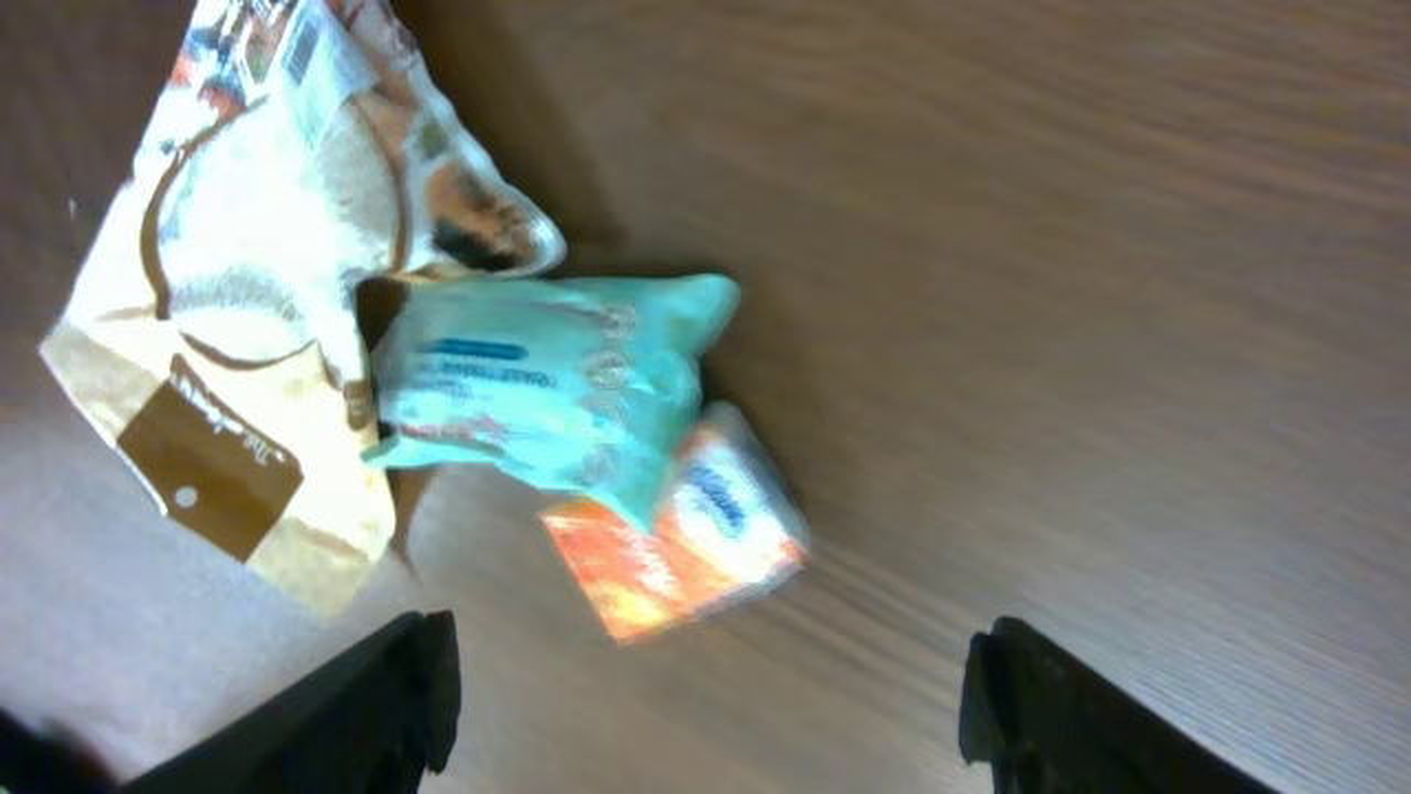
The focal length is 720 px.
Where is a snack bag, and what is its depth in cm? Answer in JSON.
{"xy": [722, 550], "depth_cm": 22.3}
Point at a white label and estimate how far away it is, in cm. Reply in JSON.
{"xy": [320, 58], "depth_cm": 23.9}
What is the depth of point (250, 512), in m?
0.297
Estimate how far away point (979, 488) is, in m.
0.215
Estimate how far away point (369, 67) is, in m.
0.234
